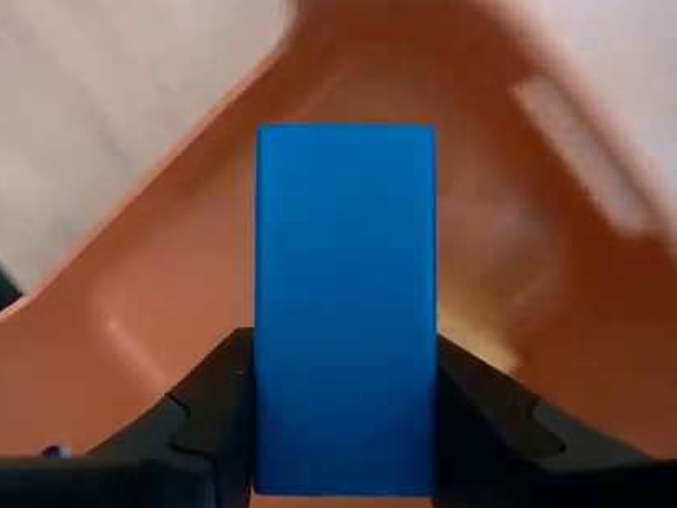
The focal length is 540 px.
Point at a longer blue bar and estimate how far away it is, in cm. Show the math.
Location: (345, 175)
Edges: (345, 125), (345, 494)
Size in pixels = 494 - 125 = 369 px
Physical size ≈ 5.9 cm
Depth = focal length × physical size / size in pixels = 540 × 5.9 / 369 = 8.6 cm
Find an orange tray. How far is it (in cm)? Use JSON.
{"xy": [580, 293], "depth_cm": 19.0}
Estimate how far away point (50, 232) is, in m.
0.24
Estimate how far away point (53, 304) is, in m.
0.20
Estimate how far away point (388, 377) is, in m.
0.09
